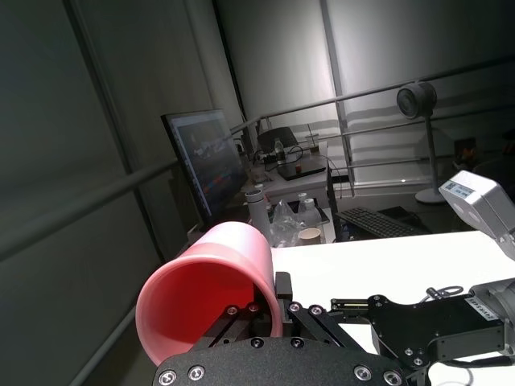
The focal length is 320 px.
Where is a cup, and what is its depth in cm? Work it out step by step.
Position in the image: (308, 236)
Opposite edges: (298, 236), (320, 236)
Size in pixels = 320 - 298 = 22 px
True size ~ 6.9 cm
Distance from the camera = focal length * true size / size in pixels = 320 * 6.9 / 22 = 100.4 cm
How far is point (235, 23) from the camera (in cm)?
294.5
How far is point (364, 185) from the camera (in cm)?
316.3
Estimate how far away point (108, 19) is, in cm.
128.8
